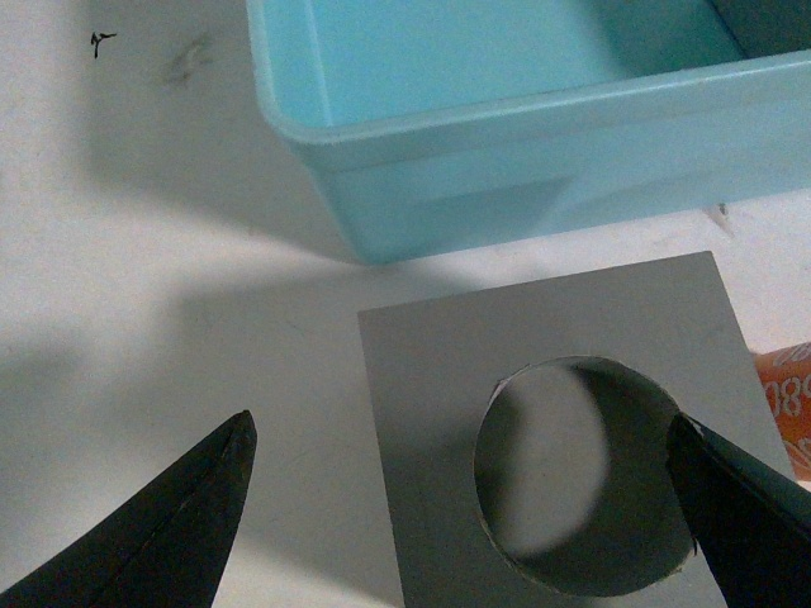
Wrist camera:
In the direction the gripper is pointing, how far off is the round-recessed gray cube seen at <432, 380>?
Approximately 1.3 cm
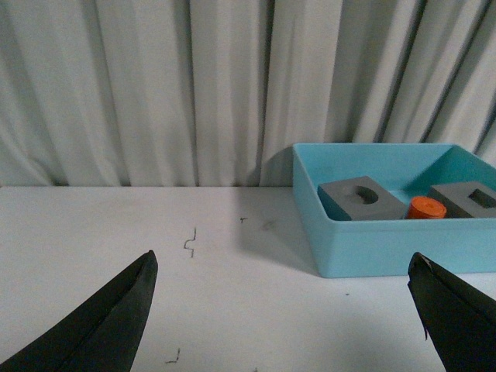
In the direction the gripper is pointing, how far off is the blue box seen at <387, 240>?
Approximately 22.0 cm
